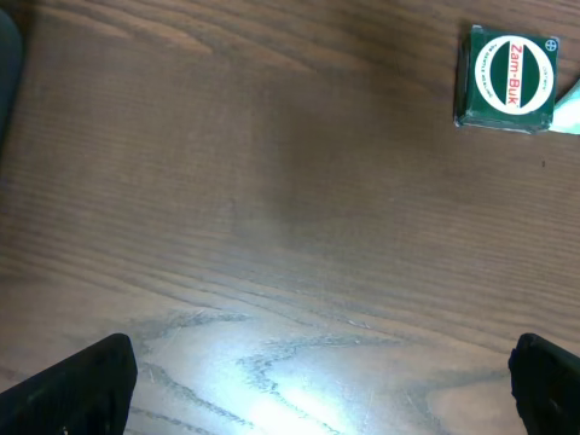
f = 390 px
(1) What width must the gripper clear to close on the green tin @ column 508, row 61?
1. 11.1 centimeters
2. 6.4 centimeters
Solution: 2.
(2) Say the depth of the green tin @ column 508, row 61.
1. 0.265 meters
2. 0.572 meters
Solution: 1.
